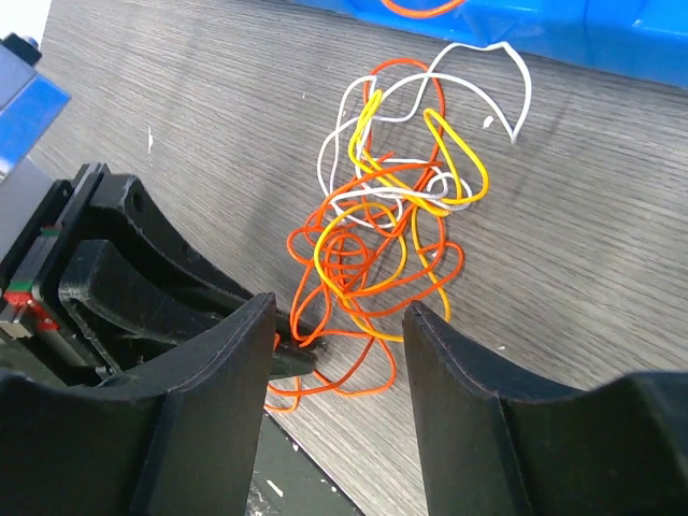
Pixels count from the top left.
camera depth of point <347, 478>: 0.209 metres.
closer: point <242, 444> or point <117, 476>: Point <117, 476>.
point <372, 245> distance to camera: 0.211 metres.
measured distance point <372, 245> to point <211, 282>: 0.079 metres.
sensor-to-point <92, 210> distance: 0.153 metres.
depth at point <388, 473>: 0.197 metres.
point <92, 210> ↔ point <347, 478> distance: 0.168 metres.
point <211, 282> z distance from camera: 0.186 metres.
